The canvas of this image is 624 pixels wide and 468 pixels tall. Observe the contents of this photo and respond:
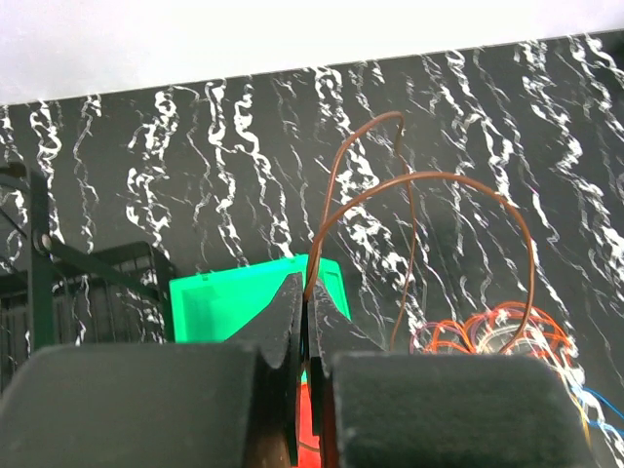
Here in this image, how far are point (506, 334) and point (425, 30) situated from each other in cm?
44.2

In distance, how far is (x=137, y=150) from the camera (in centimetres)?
50.5

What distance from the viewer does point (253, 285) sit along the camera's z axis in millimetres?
416

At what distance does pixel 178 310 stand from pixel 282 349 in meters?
0.317

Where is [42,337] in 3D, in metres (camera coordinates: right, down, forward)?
(-0.146, 0.054, 0.203)

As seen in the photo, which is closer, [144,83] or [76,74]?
[76,74]

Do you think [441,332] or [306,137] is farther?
[306,137]

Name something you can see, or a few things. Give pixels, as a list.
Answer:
- thin brown cable (429,175)

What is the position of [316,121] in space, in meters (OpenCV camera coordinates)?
(0.004, -0.165, 0.541)

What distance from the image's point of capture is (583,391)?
1.466 ft

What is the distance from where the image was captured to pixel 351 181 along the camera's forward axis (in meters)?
0.514

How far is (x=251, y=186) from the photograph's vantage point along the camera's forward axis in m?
0.500

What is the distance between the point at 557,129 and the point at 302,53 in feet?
1.308

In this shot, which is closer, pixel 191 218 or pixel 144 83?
pixel 191 218

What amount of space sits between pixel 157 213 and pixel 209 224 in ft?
0.221

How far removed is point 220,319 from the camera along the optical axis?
0.437 meters

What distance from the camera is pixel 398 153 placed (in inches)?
20.89

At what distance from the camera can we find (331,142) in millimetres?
531
